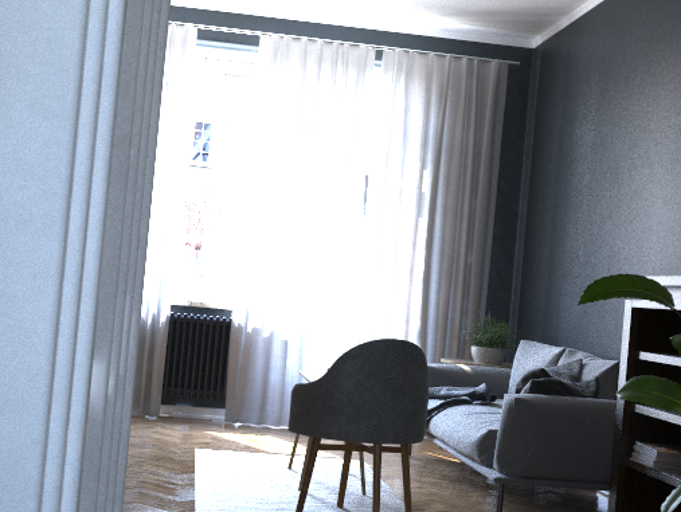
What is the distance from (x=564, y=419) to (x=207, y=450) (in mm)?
2402

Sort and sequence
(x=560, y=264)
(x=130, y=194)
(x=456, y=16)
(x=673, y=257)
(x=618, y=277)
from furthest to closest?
(x=456, y=16)
(x=560, y=264)
(x=673, y=257)
(x=618, y=277)
(x=130, y=194)

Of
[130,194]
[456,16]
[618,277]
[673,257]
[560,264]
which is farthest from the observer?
[456,16]

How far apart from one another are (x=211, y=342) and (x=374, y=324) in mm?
1181

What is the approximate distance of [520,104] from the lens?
892 cm

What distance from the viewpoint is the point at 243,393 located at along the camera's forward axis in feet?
27.7

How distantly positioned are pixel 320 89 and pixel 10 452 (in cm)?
775

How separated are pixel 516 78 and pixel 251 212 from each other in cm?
225

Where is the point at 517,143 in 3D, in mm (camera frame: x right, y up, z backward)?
(1328, 844, -8909)

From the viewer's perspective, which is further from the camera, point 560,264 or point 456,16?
point 456,16

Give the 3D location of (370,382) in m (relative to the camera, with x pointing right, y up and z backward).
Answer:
(0.13, -0.54, -5.07)

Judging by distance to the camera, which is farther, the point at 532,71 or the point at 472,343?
the point at 532,71

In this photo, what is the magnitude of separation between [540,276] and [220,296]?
2.35 m

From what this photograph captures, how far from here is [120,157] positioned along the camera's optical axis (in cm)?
188

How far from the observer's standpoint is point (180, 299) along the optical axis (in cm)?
857

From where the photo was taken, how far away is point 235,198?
8.86m

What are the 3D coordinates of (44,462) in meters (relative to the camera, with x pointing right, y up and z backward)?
(-0.24, -0.17, -0.95)

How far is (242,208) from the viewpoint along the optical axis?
849cm

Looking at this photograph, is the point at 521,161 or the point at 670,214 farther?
the point at 521,161

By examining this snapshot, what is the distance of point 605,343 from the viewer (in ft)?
22.3

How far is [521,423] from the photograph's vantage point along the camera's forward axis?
5354 millimetres

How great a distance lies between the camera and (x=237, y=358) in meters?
8.45

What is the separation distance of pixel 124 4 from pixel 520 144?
8.10 m
